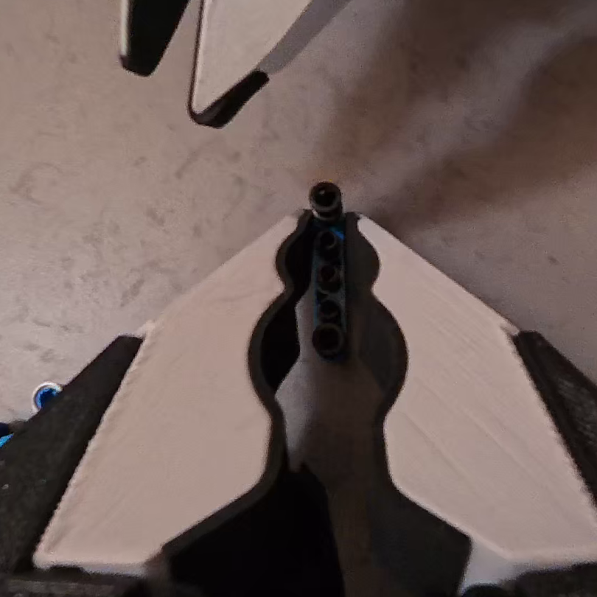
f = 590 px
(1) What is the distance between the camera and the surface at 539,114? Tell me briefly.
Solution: Approximately 15.4 cm.
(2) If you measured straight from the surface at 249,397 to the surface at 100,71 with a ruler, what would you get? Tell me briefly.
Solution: approx 13.0 cm
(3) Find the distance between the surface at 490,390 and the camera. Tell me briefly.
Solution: Estimated at 8.4 cm.
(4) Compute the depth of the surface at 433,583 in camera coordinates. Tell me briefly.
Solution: Its depth is about 7.3 cm.
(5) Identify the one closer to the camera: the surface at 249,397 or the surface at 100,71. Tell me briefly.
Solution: I'd say the surface at 249,397.
